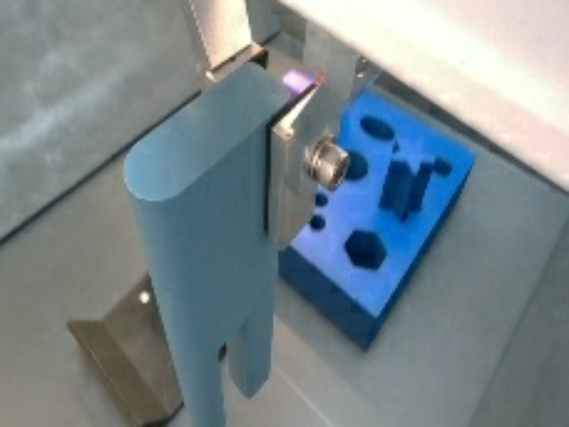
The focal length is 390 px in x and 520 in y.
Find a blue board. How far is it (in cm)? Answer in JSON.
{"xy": [364, 242], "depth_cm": 41.8}
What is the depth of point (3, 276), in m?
0.463
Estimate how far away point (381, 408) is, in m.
0.371
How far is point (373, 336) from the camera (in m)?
0.395
